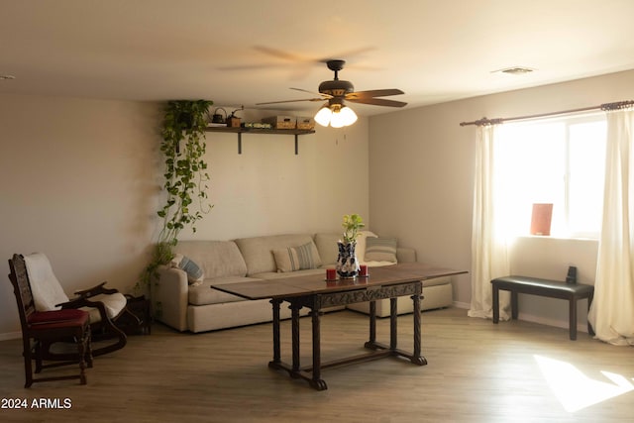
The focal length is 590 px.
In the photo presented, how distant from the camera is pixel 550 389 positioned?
406 cm

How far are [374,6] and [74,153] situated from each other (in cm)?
395

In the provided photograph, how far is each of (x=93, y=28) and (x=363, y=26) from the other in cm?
159

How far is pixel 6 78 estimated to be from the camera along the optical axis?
4.89 meters

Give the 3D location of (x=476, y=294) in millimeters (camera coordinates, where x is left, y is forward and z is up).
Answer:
(-1724, 6336, -897)

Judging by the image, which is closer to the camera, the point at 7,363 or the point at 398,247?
the point at 7,363

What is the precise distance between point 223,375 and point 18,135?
10.4ft

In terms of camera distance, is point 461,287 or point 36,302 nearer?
point 36,302

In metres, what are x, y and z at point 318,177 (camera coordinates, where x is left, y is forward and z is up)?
(-0.02, 7.57, 0.43)

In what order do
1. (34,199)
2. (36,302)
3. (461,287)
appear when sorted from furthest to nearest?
(461,287) → (34,199) → (36,302)

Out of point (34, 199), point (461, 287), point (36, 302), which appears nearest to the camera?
point (36, 302)

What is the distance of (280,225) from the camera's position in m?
7.28

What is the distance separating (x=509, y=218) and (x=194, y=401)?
3792 millimetres

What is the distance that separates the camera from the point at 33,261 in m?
4.81

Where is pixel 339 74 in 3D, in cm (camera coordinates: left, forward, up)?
(-19, 496, 115)

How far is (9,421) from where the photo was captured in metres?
3.62

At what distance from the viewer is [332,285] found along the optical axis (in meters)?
4.27

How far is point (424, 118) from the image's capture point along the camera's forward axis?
7.06 m

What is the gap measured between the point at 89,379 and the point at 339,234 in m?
3.89

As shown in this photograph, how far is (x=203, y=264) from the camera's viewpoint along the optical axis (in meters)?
6.38

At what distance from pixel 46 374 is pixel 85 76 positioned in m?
2.42

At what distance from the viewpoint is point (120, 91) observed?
5.62 metres

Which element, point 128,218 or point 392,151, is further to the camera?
point 392,151
